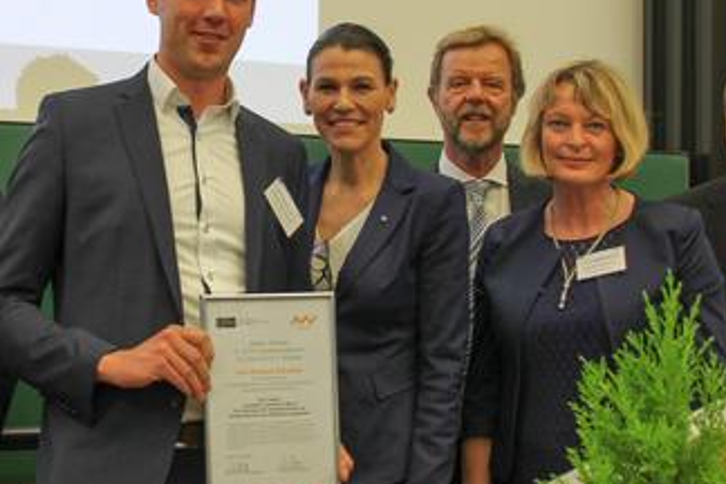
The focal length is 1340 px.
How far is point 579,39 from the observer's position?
4.79 meters

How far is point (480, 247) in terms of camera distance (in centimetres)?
288

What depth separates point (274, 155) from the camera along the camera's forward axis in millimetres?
2370

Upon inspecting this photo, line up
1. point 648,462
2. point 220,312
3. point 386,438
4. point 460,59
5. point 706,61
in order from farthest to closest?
1. point 706,61
2. point 460,59
3. point 386,438
4. point 220,312
5. point 648,462

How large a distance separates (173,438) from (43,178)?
0.47 meters

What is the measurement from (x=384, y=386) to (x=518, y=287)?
1.13 feet

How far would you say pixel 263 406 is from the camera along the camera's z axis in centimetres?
215

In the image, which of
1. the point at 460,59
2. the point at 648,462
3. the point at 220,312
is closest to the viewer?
the point at 648,462

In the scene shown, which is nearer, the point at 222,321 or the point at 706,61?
the point at 222,321

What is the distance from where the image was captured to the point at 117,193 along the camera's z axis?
216cm

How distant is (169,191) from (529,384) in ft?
2.82

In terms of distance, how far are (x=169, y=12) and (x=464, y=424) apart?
1068 millimetres

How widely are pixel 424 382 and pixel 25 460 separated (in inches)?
43.9

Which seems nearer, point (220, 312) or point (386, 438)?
point (220, 312)

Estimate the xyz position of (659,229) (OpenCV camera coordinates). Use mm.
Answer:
(575, -26, 2675)

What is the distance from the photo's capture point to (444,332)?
2621mm

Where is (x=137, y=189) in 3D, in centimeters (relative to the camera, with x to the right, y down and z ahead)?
(-37, -9, 216)

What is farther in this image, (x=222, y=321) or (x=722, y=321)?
(x=722, y=321)

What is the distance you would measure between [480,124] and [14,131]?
1114 millimetres

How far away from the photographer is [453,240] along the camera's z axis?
2652 millimetres

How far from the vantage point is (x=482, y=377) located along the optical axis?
2754mm

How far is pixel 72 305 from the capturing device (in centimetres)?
218

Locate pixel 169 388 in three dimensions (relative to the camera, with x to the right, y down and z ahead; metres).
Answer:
(-0.31, 0.23, 2.12)
